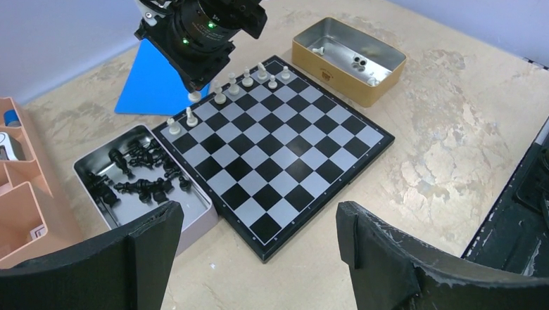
Question: Depth of point (x=428, y=14) from the viewer?
Answer: 728 millimetres.

Question: What's the distance between point (x=376, y=120) and point (x=466, y=274)?
Answer: 484 millimetres.

Question: Need depth of point (x=181, y=40) from the camera.
Answer: 319 millimetres.

